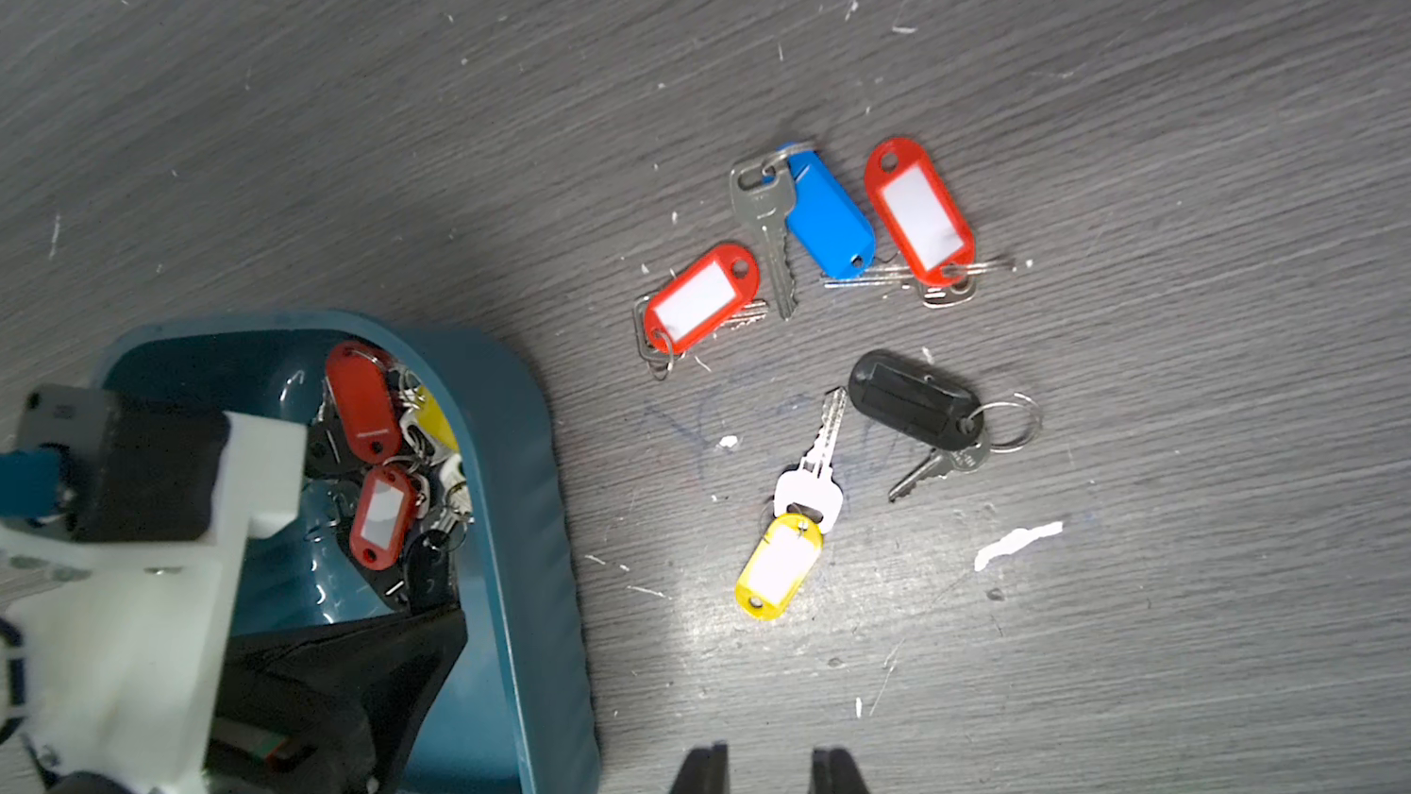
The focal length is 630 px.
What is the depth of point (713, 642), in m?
0.273
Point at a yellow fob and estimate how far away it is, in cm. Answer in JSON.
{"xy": [779, 566], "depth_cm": 25.1}
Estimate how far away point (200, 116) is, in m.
0.276
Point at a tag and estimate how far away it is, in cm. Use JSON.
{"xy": [917, 209], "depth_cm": 21.1}
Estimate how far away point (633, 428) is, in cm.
25.8
